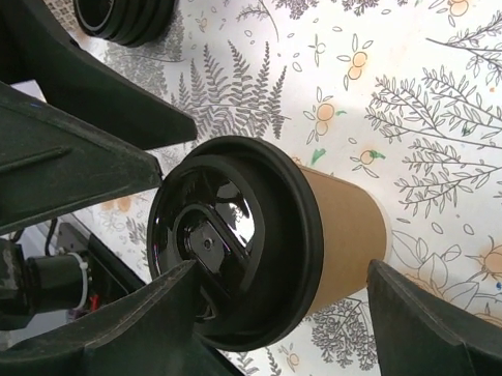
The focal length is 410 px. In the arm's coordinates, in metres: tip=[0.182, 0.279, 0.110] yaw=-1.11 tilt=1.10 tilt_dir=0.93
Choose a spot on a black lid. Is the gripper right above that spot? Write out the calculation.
Black lid: pixel (236, 209)
Where the gripper would land: (282, 271)
Offset right in the picture: about -0.010 m
Offset up in the picture: about 0.022 m
Picture right, in the arm's axes = (cos(yaw), sin(yaw)) = (cos(-1.11), sin(-1.11)) = (0.445, -0.896)
Picture up, in the arm's axes = (-sin(yaw), cos(yaw)) = (0.896, 0.445)
Move = offset right * picture right + offset up * picture up = -0.010 * (0.445, -0.896) + 0.022 * (0.896, 0.445) = (0.015, 0.019) m
Goal = tip + move = (0.182, 0.279) + (0.015, 0.019) = (0.197, 0.298) m
Distance to move = sqrt(0.015^2 + 0.019^2) = 0.024 m
Lined up (within 0.02 m)? 0.024 >= 0.02, so no
